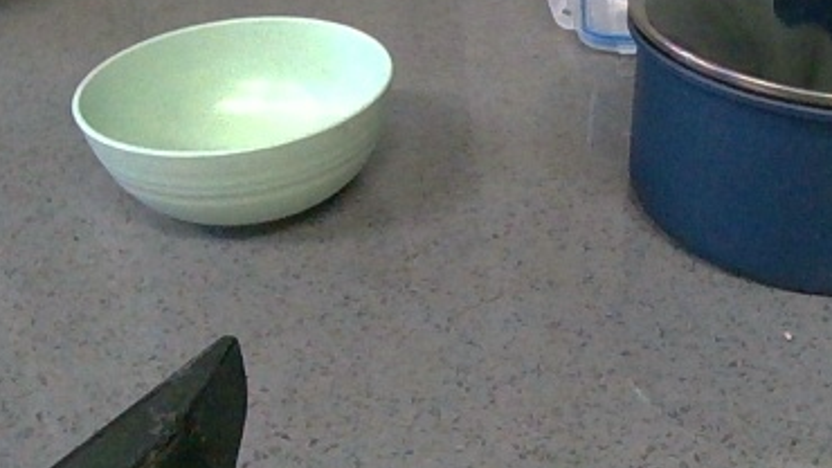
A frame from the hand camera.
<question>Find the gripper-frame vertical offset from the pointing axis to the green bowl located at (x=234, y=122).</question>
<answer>It's 13.0 cm down.</answer>
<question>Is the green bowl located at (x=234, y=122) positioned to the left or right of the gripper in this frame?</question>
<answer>Should be left.</answer>
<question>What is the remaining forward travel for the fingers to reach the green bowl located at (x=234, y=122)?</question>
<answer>30.6 cm or so.</answer>
